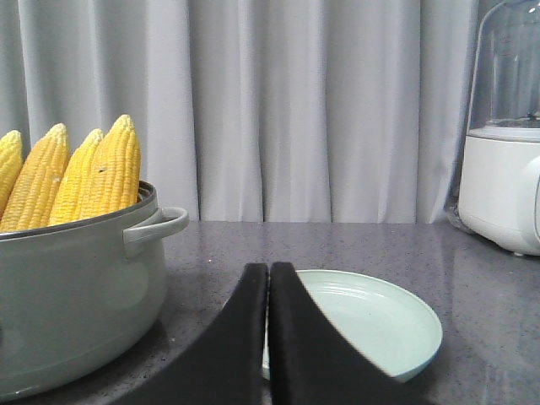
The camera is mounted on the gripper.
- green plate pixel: column 380, row 321
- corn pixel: column 85, row 173
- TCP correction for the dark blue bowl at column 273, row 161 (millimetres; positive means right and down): not visible
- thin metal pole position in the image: not in the image
